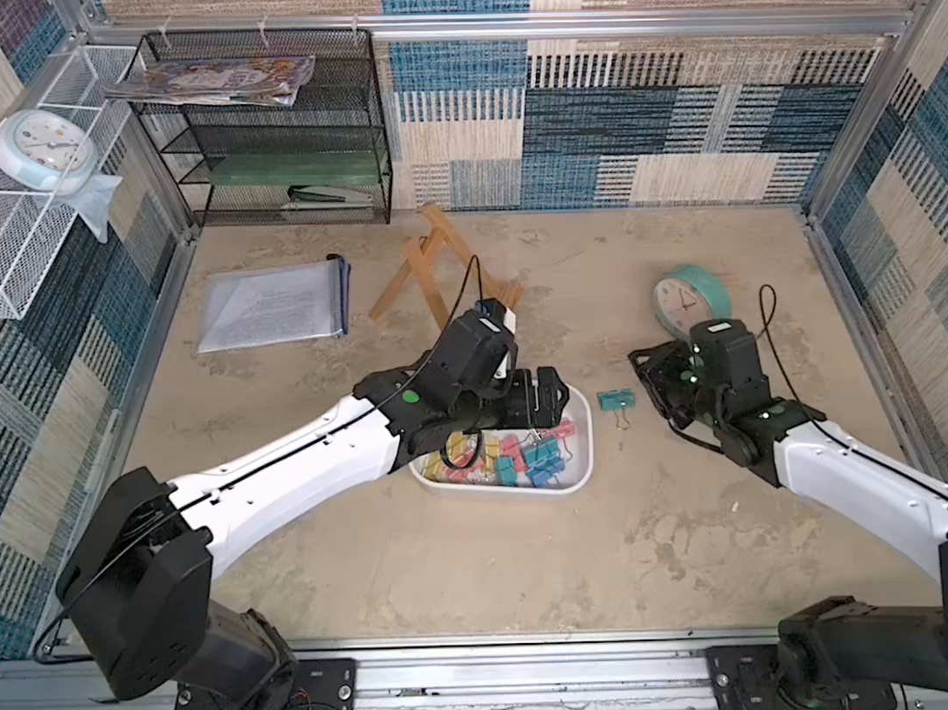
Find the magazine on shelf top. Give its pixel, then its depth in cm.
(195, 80), 88.4 cm
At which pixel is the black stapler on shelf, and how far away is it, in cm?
(303, 194), 112.8 cm
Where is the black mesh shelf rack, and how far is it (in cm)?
(322, 157), 112.2 cm
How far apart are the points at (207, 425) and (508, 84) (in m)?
0.698
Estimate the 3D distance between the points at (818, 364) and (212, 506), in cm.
90.9
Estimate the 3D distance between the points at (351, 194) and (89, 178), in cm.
40.7
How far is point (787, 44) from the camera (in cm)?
101.0
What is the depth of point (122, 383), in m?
1.053
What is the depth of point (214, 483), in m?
0.469
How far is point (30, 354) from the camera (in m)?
0.837
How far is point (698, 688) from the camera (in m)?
0.764
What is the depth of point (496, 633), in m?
0.801
